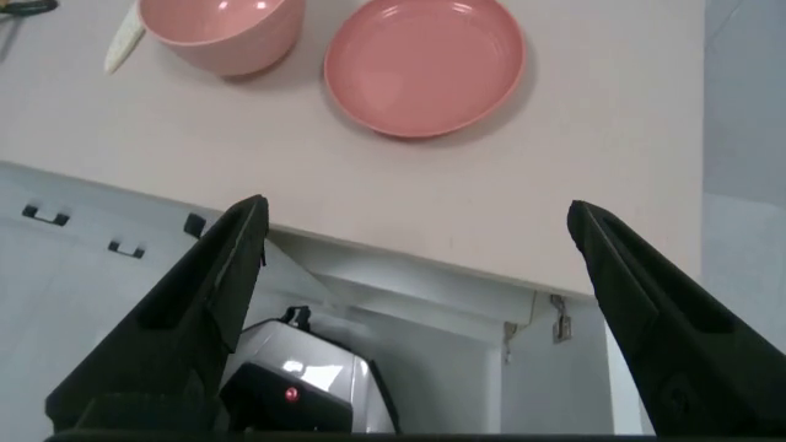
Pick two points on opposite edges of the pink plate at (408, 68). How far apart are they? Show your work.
Real size ≈ 17.6 cm
Endpoints: (324, 68), (522, 68)
Size in pixels = 522 - 324 = 198 px
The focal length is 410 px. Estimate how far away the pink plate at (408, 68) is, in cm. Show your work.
Distance = focal length · real size / size in pixels = 410 · 17.6 / 198 = 36.4 cm
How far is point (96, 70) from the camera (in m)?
0.428
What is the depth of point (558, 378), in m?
0.433
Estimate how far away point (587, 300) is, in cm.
30.5
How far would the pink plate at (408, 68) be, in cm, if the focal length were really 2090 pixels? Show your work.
Distance = focal length · real size / size in pixels = 2090 · 17.6 / 198 = 185.8 cm
